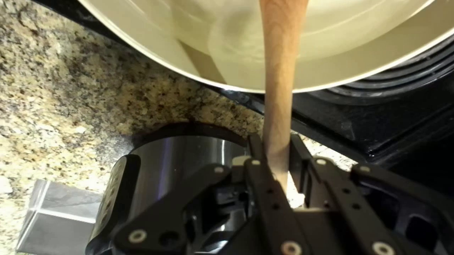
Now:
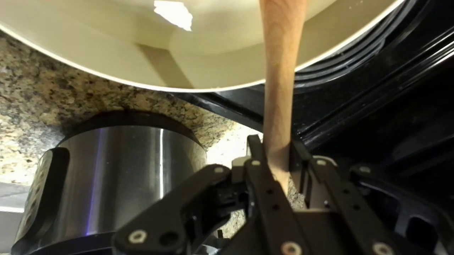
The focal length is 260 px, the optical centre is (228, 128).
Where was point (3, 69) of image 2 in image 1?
[94, 82]
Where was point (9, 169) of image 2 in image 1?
[85, 175]
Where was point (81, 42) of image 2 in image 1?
[171, 44]
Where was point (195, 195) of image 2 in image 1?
on the gripper
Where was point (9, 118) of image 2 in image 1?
[92, 127]
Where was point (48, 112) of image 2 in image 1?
[124, 122]
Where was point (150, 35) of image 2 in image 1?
[229, 41]
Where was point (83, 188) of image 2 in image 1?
[152, 192]
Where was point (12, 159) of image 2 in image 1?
[88, 166]
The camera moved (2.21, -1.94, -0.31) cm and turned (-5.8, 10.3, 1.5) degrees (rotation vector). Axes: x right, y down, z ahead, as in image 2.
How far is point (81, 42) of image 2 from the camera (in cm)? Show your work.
In image 1: (171, 44)
Lens distortion: small
With the camera's turn undone = (171, 44) rotated by (5.8, -10.3, -1.5) degrees = (113, 10)
Shift in x = 113 − 81 = 32 px
Pixels from centre = 113 − 228 = -115 px
Depth = (focal length × move right − pixels from centre × move ahead) / shift = (260 × 2.21 − (-115) × (-0.31)) / 32 = (574.6 − 35.65) / 32 = 538.95 / 32 = 16.8 cm
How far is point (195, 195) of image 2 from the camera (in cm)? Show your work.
In image 1: it moves with the camera, so can't triangulate
Depth ≈ 10.2 cm
